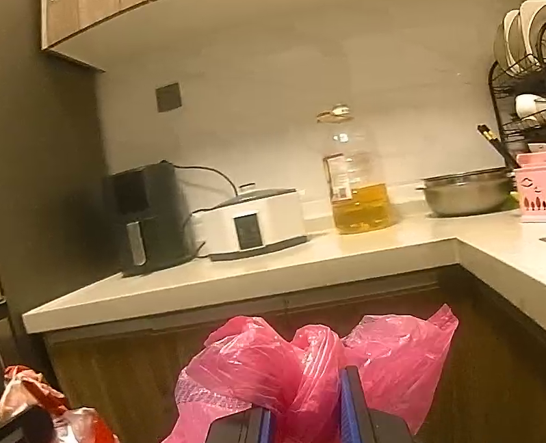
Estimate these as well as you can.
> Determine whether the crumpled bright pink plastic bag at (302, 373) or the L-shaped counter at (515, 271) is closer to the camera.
The crumpled bright pink plastic bag
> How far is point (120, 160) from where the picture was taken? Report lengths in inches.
56.0 in
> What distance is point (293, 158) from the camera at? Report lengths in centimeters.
132.1 cm
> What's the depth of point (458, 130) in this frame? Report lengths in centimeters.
123.1 cm
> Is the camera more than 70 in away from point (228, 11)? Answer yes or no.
No
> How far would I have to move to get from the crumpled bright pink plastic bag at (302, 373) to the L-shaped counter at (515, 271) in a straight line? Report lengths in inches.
15.2 in
